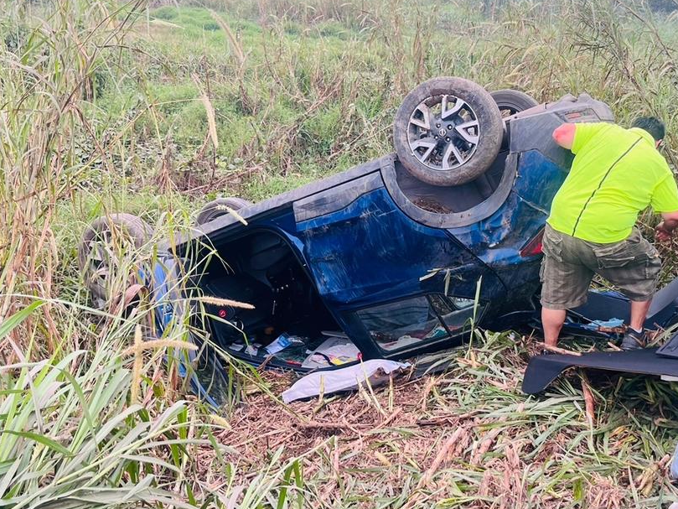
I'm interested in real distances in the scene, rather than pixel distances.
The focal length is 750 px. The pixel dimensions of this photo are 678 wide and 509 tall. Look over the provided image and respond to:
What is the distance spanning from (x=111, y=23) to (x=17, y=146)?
0.54 meters

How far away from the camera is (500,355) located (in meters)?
4.07

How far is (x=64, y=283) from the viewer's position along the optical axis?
138 inches

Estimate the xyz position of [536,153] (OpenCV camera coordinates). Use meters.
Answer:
(1.01, -0.52, 3.80)

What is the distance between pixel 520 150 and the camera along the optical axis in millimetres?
3791

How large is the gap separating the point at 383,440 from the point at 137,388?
1404 millimetres

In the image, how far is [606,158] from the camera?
148 inches

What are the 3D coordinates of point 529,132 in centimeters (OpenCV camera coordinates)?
(97, -62, 380)

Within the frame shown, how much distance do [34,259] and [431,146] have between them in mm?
2109

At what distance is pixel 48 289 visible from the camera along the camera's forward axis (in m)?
2.63

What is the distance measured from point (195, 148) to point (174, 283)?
14.8ft

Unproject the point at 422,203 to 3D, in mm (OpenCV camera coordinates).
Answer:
(467, -284, 4163)

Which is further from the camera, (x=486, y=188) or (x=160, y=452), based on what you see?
(x=486, y=188)

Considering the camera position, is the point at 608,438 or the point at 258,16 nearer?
the point at 608,438

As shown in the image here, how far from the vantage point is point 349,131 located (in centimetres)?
761

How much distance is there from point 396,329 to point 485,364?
541 millimetres

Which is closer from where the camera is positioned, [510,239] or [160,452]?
[160,452]

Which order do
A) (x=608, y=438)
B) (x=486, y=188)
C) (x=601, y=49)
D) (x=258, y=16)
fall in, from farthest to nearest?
(x=258, y=16)
(x=601, y=49)
(x=486, y=188)
(x=608, y=438)

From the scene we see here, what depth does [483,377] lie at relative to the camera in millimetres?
3873

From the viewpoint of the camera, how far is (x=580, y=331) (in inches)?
168

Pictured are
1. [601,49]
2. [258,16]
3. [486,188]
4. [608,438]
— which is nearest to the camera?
[608,438]

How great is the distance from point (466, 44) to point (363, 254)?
4320mm

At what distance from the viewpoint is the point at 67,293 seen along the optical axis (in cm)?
344
